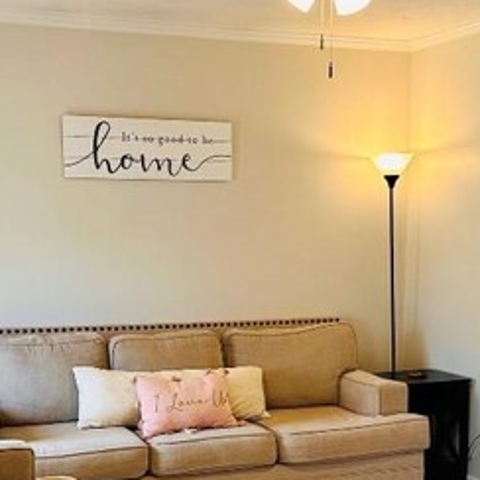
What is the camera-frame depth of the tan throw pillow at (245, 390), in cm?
465.6
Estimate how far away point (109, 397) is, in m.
4.414
